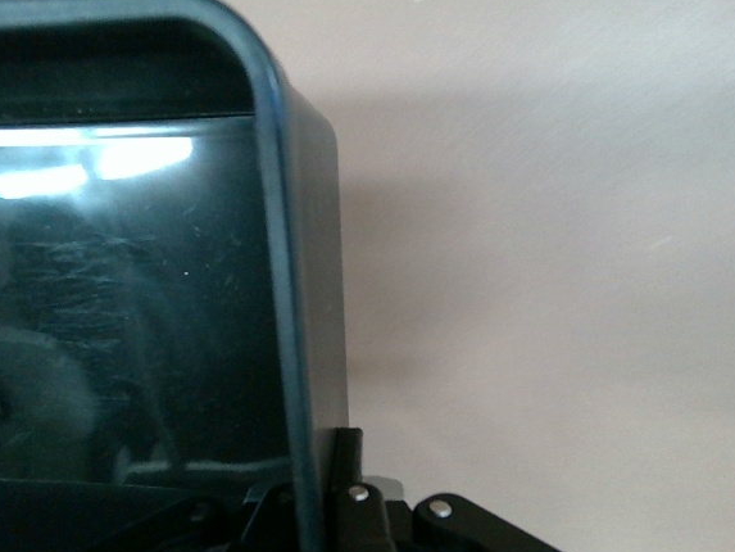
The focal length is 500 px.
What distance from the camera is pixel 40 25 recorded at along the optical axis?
0.08m

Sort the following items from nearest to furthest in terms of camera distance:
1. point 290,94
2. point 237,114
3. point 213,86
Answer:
point 290,94 → point 213,86 → point 237,114

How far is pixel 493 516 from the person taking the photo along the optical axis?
107mm

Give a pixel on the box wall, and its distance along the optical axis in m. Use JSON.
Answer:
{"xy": [280, 285], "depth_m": 0.089}

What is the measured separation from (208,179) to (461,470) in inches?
7.79

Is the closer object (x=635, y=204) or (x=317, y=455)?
(x=317, y=455)

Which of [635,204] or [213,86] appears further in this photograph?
[635,204]

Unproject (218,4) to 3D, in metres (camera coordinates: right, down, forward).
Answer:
(-0.023, -0.042, 0.075)

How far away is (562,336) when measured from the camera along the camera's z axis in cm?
24.1

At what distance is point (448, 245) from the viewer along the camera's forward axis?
0.784 feet

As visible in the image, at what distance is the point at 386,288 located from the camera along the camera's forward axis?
0.25 meters

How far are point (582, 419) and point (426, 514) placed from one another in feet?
0.57

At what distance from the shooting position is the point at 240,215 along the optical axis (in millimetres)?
185

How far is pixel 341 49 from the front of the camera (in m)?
0.22

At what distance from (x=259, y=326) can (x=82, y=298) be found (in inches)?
2.88

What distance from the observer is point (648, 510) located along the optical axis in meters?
0.26

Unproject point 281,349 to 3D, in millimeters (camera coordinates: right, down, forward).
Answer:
(-16, 14, 93)

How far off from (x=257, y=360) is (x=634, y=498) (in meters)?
0.21
